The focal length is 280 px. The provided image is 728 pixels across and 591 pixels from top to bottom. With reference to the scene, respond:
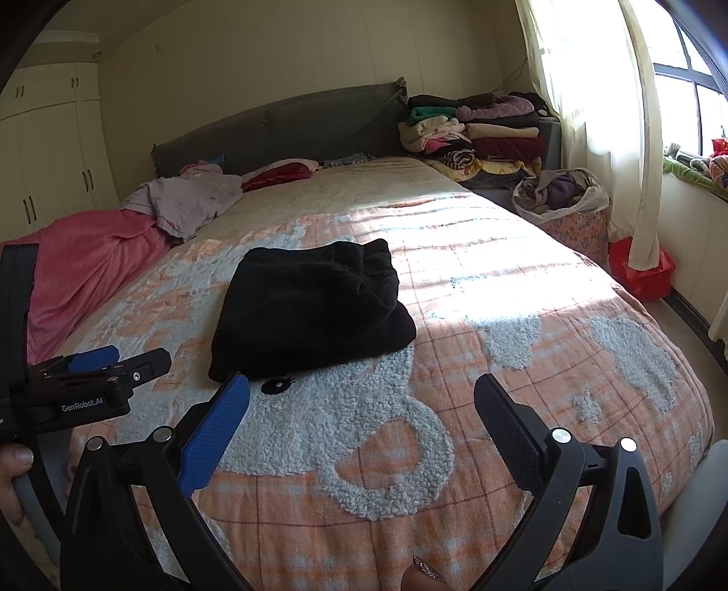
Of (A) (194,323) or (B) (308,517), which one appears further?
(A) (194,323)

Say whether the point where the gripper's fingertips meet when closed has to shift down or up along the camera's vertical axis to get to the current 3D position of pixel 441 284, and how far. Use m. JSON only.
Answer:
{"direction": "up", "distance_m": 0.055}

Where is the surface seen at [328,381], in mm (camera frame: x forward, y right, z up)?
(240, -30, -74)

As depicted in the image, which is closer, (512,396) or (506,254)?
(512,396)

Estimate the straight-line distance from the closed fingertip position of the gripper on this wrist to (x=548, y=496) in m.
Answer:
0.098

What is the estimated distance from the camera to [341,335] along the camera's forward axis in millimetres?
239

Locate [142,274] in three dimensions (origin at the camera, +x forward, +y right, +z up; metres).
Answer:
(0.657, -0.670, 0.071)

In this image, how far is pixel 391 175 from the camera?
3.662 feet

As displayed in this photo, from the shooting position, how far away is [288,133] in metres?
1.775

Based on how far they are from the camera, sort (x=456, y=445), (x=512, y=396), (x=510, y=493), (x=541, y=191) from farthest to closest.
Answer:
(x=541, y=191), (x=512, y=396), (x=456, y=445), (x=510, y=493)

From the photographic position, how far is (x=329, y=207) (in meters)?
0.796

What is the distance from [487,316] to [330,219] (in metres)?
0.512

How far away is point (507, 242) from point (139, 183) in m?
3.023

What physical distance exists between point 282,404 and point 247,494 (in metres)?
0.087

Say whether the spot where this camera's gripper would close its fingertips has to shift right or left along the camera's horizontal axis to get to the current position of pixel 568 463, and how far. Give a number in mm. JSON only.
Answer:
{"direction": "right", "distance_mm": 53}

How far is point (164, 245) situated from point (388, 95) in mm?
1838

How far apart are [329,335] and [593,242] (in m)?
1.462

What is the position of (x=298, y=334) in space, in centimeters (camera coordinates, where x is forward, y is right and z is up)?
(23.8, -5.5, -3.1)

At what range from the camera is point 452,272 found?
37.6cm

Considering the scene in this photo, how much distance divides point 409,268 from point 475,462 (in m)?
0.291

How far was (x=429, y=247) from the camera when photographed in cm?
45.8

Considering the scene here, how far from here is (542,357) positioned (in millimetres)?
226

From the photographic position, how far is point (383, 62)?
1680mm

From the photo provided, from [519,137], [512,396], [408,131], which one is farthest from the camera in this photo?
[408,131]

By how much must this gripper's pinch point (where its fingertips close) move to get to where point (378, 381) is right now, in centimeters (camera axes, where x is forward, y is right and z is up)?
(10.5, 1.3, -3.5)

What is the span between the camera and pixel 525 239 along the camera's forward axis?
17.14 inches

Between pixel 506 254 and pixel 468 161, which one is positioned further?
pixel 468 161
